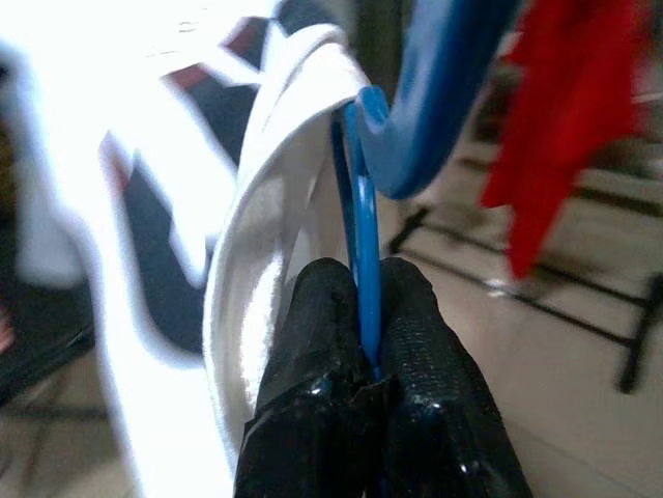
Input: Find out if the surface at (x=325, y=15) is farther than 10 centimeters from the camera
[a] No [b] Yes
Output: b
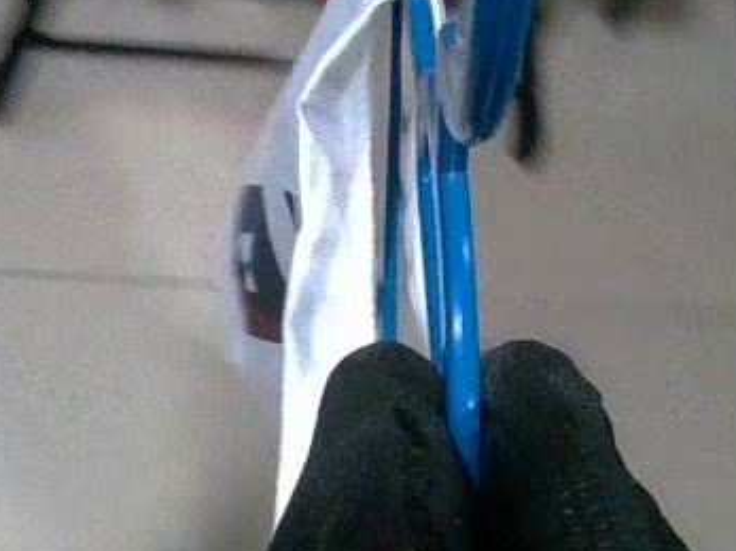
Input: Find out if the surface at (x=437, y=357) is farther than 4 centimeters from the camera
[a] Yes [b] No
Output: a
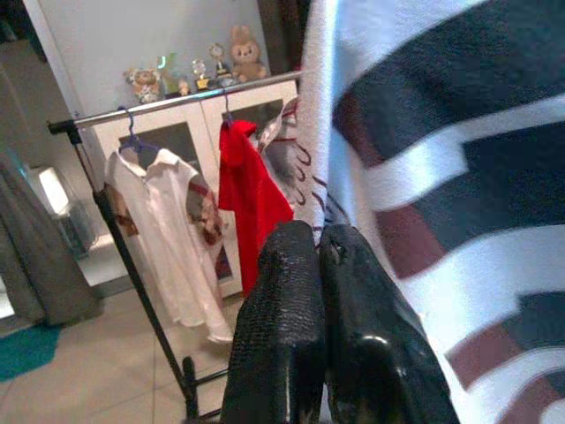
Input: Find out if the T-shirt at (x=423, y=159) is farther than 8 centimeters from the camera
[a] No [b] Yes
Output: b
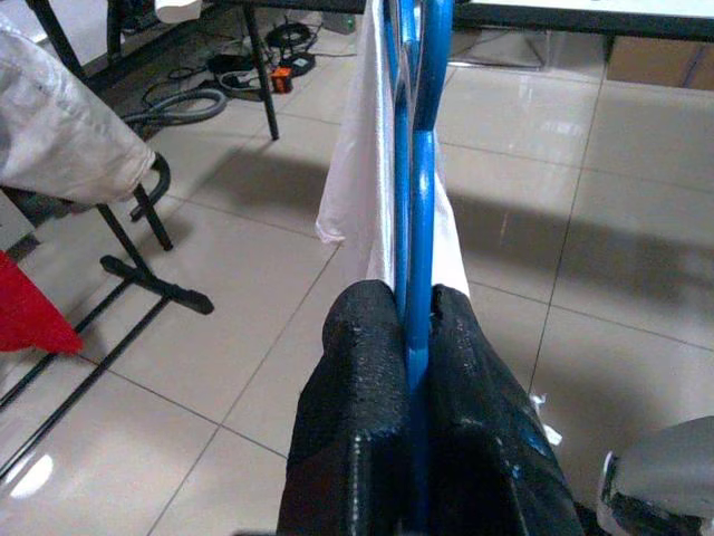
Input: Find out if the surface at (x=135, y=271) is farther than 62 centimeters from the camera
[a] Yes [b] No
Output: a
